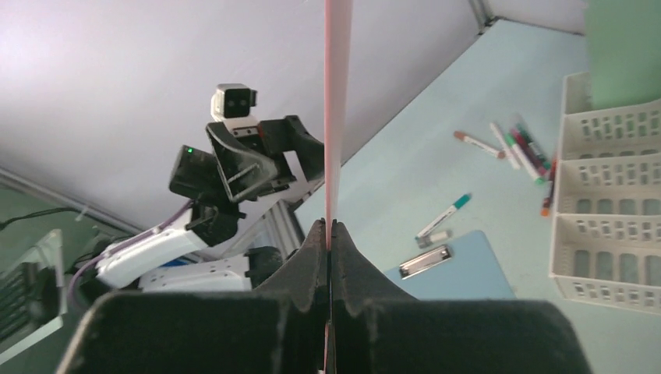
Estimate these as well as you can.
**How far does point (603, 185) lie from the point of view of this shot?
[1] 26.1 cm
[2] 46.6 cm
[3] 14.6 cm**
2

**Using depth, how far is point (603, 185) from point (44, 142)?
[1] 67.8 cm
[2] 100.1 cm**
2

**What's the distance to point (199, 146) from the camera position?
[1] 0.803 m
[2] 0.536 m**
1

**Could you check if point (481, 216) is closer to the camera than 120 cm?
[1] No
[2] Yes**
2

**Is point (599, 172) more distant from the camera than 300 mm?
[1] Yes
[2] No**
1

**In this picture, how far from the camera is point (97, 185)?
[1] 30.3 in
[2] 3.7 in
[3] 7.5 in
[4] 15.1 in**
1

